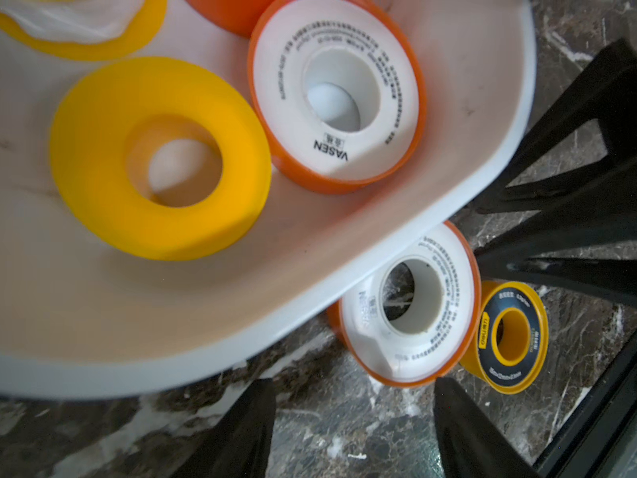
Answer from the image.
Suppose the image is a map with north at the top. Is the plain yellow spool seen at <147, 102> north of the orange spool seen at <237, 17>?
[A] yes [B] no
[B] no
Looking at a transparency of this image from its reverse side, is the plain yellow spool seen at <147, 102> to the left or right?
[A] left [B] right
[B] right
If you push the plain yellow spool seen at <147, 102> sideways from its left side, as seen from the camera, does it move away from the gripper or toward the gripper?
[A] toward the gripper [B] away from the gripper
[A] toward the gripper
